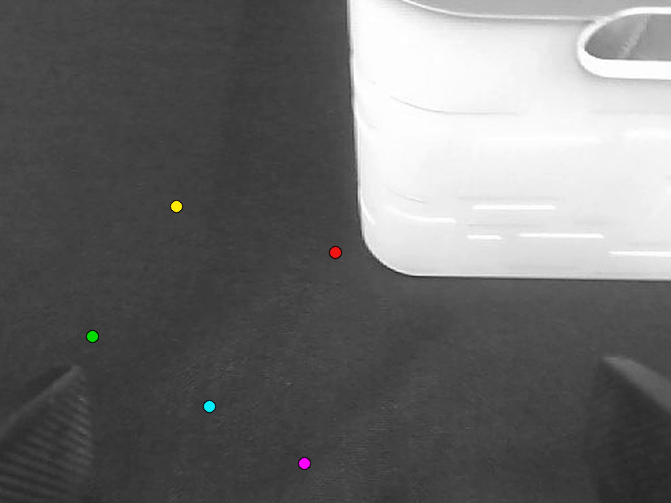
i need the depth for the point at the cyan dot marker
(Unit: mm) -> 278 mm
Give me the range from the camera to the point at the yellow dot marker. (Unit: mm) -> 330 mm
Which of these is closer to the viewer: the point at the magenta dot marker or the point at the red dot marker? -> The point at the magenta dot marker
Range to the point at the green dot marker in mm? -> 294 mm
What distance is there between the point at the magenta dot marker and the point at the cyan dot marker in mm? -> 45 mm
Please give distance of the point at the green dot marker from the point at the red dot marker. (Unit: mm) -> 113 mm
